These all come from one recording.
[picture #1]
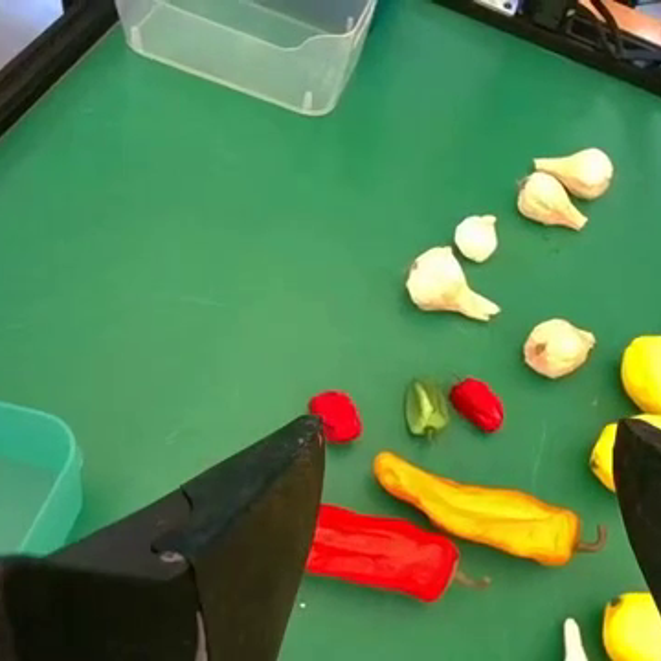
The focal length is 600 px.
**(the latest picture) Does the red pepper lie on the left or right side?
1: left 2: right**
2

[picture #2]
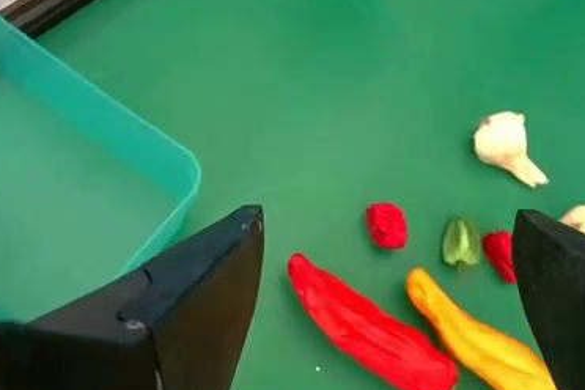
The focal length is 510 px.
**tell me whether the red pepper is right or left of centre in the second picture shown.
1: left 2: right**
2

